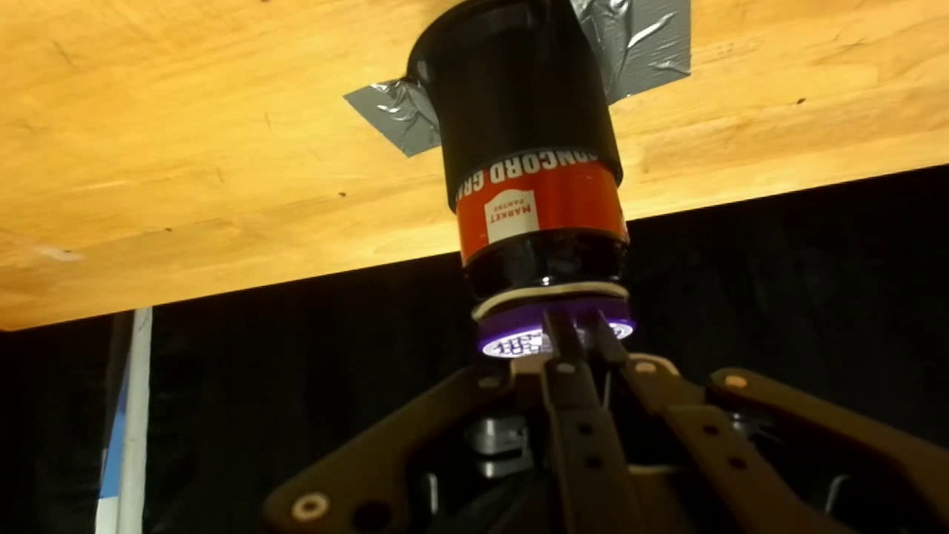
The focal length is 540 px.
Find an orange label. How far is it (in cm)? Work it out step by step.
Pixel: (545, 190)
Opposite edges: (456, 213), (616, 191)
Size in the image = √((616 - 456)² + (213 - 191)²) = 162 px
Physical size ≈ 6.7 cm
Depth = focal length × physical size / size in the image = 540 × 6.7 / 162 = 22.3 cm
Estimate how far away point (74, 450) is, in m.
0.71
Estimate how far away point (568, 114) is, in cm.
22.4
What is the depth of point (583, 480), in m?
0.08
